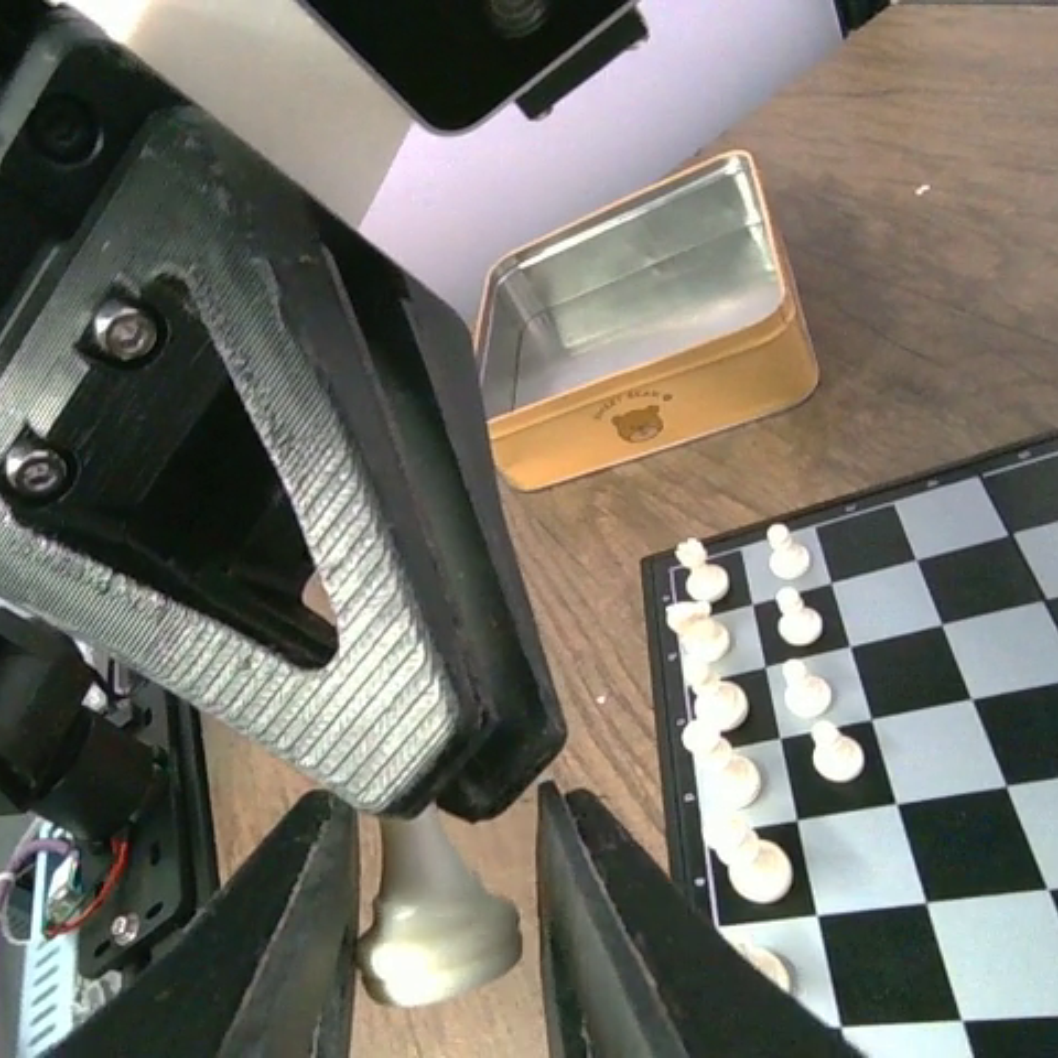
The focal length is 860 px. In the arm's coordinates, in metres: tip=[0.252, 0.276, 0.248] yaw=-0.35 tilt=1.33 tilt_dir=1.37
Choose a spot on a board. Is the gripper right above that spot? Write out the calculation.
Board: at (957, 920)
Spot straight below the gripper: (446, 839)
Offset right in the image ~ 0.050 m
Offset up in the image ~ 0.065 m (as if seen from straight overhead; perspective puts the point's pixel below the landing spot)
Image right, in the arm's axes = (cos(yaw), sin(yaw)) = (cos(-0.35), sin(-0.35)) = (0.939, -0.343)
Image up, in the arm's axes = (-sin(yaw), cos(yaw)) = (0.343, 0.939)
Move = offset right * image right + offset up * image up = 0.050 * (0.939, -0.343) + 0.065 * (0.343, 0.939) = (0.069, 0.044) m
Target = tip + move = (0.252, 0.276) + (0.069, 0.044) = (0.321, 0.320) m
Length of the move = sqrt(0.069**2 + 0.044**2) = 0.082 m
Lined up (within 0.02 m)? 0.082 >= 0.02, so no
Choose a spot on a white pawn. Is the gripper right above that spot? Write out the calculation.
White pawn: at (840, 759)
Spot straight below the gripper: (446, 839)
Offset right in the image ~ 0.036 m
Offset up in the image ~ 0.121 m
Image right, in the arm's axes = (cos(yaw), sin(yaw)) = (cos(-0.35), sin(-0.35)) = (0.939, -0.343)
Image up, in the arm's axes = (-sin(yaw), cos(yaw)) = (0.343, 0.939)
Move = offset right * image right + offset up * image up = 0.036 * (0.939, -0.343) + 0.121 * (0.343, 0.939) = (0.075, 0.101) m
Target = tip + move = (0.252, 0.276) + (0.075, 0.101) = (0.327, 0.377) m
Length of the move = sqrt(0.075**2 + 0.101**2) = 0.126 m
Lined up (within 0.02 m)? 0.126 >= 0.02, so no
